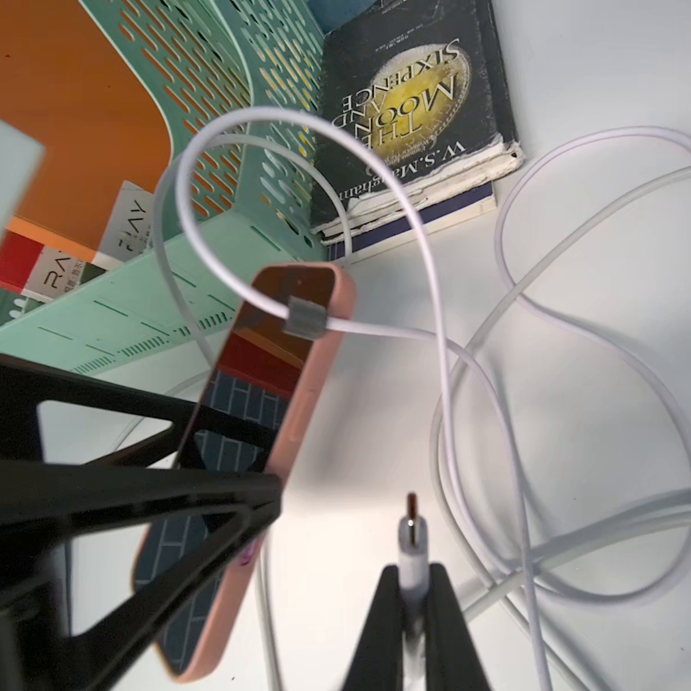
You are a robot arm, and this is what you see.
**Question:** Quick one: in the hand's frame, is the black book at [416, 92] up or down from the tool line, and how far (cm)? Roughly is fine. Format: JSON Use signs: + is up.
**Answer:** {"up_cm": 12}

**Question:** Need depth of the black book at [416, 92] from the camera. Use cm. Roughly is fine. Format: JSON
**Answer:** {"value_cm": 29}

